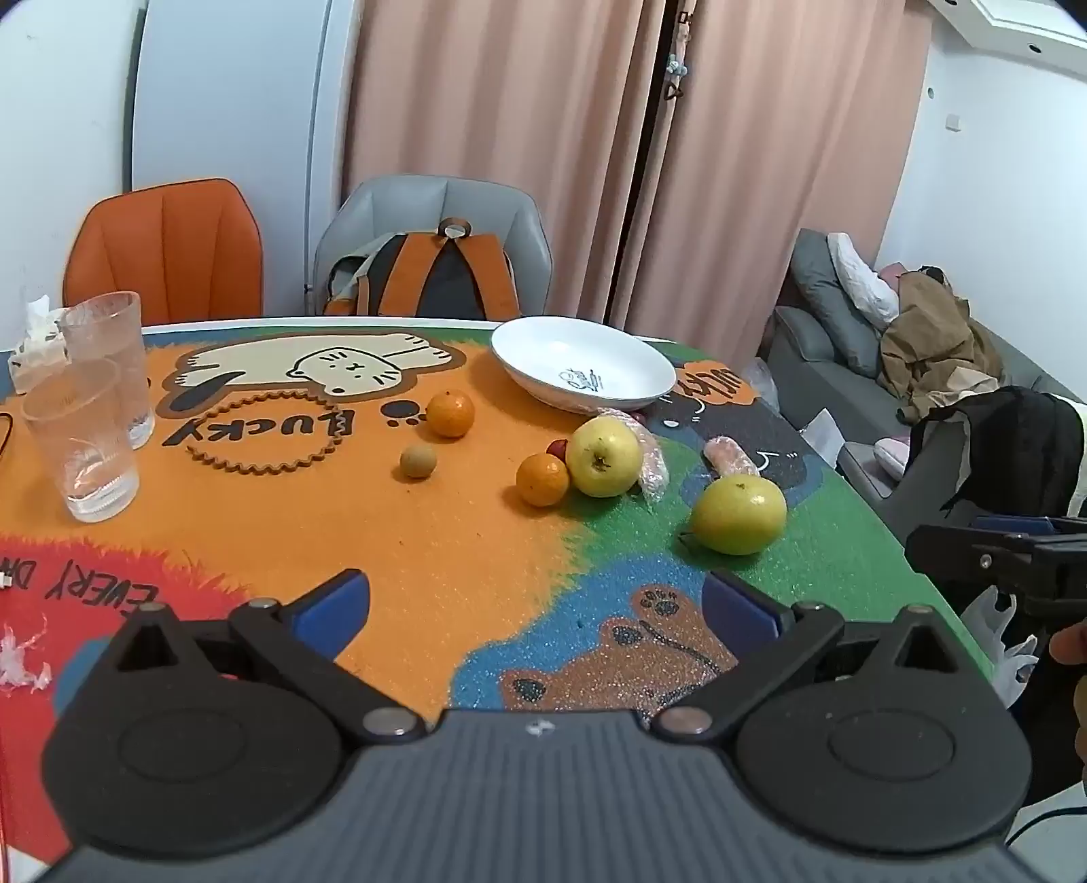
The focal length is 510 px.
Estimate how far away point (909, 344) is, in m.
1.67
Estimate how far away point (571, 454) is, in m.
0.37
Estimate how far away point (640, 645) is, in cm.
28.7
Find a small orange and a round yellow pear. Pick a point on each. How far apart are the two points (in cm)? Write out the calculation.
Small orange: at (541, 476), depth ≈ 36.1 cm
Round yellow pear: at (738, 516), depth ≈ 34.0 cm
Offset in the image plane ≈ 14.3 cm
Depth offset = 36.1 − 34.0 = 2.1 cm
Total distance = √(offset in the image plane² + depth offset²) = √(14.3² + 2.1²) = 14.5 cm
